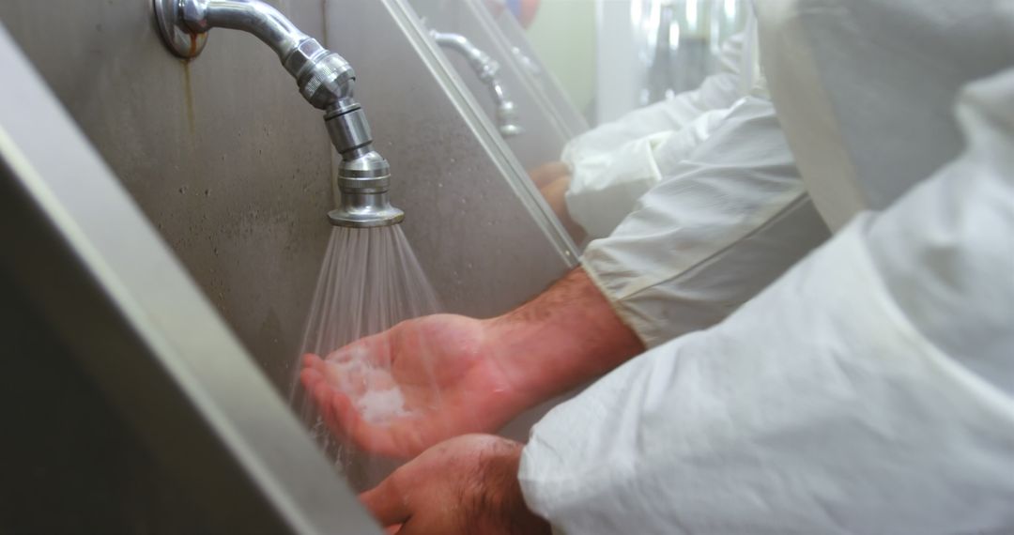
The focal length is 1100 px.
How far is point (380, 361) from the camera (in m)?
1.04
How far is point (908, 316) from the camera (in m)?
0.62
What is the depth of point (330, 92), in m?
0.79
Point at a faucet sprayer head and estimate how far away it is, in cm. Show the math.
Position in the image: (359, 173)
Edges: (343, 100), (371, 226)
Size in pixels = √((371 − 343)² + (226 − 100)²) = 129 px
True size ≈ 9.5 cm
Distance = focal length × true size / size in pixels = 1100 × 9.5 / 129 = 81.0 cm
